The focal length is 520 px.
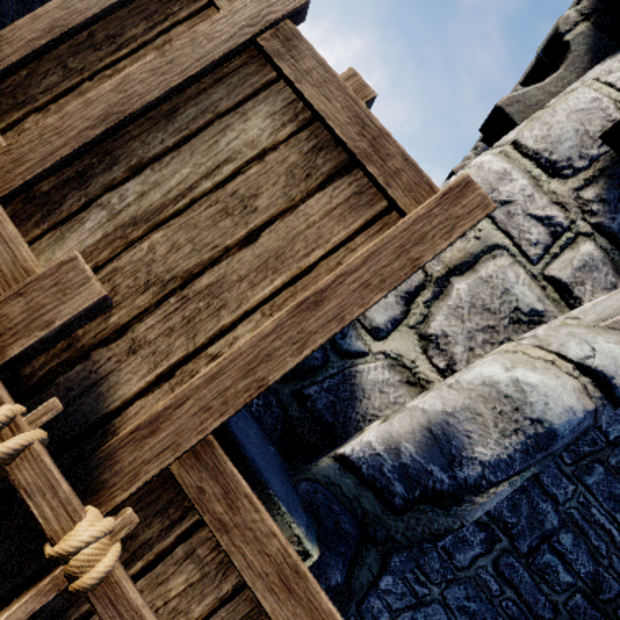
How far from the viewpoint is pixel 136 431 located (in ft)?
5.08

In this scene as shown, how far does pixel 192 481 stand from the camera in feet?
5.18

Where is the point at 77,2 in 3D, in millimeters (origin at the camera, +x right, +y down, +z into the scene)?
(-940, -1249, 1893)

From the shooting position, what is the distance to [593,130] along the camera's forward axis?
2569 millimetres

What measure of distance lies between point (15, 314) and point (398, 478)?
1.49 metres

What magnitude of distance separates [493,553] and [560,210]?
4.79 m

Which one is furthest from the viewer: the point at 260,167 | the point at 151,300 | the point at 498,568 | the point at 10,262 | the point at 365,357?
the point at 498,568

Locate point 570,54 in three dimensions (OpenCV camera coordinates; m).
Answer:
(1.41, -1.43, 3.03)

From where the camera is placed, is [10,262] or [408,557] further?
[408,557]

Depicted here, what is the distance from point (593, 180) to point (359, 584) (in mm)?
1986

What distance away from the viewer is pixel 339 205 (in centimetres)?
183

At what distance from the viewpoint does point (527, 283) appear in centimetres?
250

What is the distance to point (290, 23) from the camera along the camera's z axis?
186cm

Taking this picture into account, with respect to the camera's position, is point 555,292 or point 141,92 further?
point 555,292

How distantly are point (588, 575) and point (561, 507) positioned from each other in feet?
2.13

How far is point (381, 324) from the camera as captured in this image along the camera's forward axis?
2481 mm

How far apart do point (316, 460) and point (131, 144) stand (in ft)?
4.93

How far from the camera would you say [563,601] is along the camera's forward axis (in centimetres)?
614

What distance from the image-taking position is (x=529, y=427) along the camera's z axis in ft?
6.98

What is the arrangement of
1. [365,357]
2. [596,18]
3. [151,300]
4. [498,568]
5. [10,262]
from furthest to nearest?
1. [498,568]
2. [596,18]
3. [365,357]
4. [151,300]
5. [10,262]

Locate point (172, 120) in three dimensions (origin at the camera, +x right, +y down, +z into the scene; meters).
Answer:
(-0.49, -0.68, 1.76)

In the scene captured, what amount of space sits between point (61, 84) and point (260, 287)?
117 centimetres

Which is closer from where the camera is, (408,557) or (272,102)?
(272,102)
